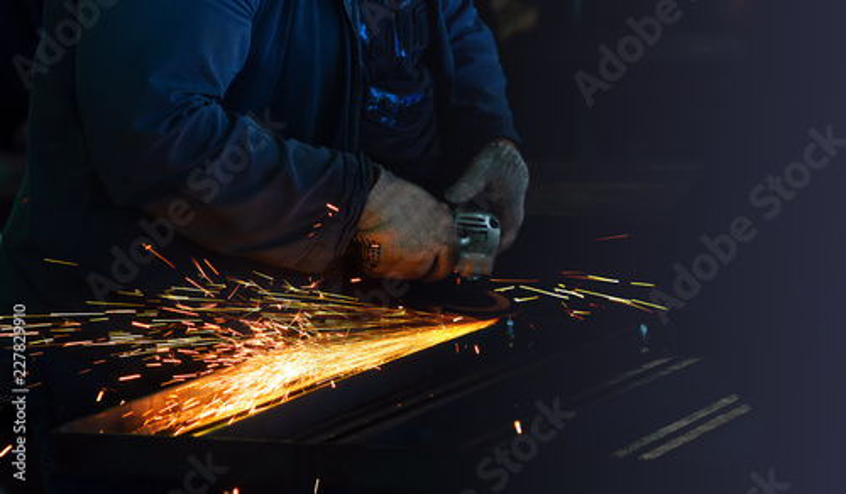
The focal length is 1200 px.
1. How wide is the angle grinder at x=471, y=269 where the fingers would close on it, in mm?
Around 120 mm
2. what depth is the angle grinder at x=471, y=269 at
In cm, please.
Around 134.3 cm
